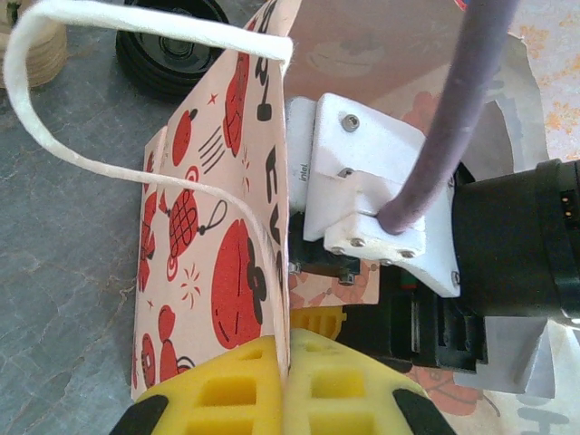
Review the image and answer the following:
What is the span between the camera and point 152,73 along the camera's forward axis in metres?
0.295

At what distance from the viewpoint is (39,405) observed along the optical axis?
0.254 m

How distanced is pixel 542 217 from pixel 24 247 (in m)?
0.322

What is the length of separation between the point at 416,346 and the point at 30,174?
0.990 ft

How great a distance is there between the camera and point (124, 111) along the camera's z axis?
32.6 cm

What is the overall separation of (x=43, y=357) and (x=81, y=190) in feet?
0.429

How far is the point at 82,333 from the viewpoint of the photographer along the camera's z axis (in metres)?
0.276

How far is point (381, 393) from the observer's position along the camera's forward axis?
6.2 cm

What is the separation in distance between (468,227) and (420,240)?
0.041 metres

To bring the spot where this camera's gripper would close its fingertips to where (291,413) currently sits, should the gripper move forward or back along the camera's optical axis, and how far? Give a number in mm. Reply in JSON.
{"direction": "back", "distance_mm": 37}

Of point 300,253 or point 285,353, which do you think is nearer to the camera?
point 285,353

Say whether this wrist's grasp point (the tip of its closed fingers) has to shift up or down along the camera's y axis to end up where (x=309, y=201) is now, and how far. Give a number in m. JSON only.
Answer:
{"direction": "up", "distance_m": 0.040}

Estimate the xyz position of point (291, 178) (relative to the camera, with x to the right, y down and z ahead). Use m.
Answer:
(0.002, -0.011, 0.104)

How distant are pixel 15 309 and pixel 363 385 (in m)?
0.287

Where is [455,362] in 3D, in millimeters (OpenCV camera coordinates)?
(64, 54, 132)

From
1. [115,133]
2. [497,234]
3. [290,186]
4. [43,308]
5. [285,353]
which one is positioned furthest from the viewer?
[115,133]

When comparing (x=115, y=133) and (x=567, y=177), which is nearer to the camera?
(x=567, y=177)

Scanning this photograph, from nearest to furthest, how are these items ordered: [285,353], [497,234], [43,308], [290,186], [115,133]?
[285,353]
[290,186]
[497,234]
[43,308]
[115,133]

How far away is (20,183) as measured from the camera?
274 mm

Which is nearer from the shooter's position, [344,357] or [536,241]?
[344,357]

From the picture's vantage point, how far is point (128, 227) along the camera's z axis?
1.012 ft

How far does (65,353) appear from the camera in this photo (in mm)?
268

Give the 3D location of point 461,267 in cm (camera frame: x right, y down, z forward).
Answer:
(6.7, 1.9, 13.5)

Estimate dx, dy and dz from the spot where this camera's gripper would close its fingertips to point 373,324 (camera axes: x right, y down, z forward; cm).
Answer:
(3.4, 0.7, 4.7)

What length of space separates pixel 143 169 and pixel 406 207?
271 millimetres

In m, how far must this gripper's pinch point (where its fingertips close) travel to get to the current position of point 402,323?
0.061

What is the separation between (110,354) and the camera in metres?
0.283
